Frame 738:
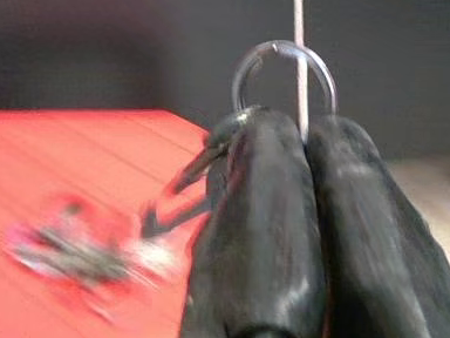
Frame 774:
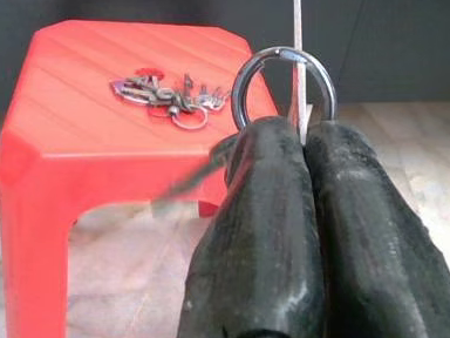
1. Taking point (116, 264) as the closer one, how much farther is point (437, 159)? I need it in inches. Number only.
13.5
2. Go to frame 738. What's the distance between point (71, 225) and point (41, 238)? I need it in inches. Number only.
0.8
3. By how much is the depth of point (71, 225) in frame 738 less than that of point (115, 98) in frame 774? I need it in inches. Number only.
4.4
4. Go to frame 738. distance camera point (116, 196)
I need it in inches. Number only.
15.3
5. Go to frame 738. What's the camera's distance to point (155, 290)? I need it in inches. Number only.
12.8
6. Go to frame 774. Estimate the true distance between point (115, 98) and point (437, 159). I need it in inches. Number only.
38.9
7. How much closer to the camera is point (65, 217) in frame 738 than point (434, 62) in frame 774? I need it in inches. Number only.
21.4
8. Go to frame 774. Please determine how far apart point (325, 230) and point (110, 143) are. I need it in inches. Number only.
14.6
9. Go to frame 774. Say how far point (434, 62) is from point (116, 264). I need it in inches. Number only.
28.2
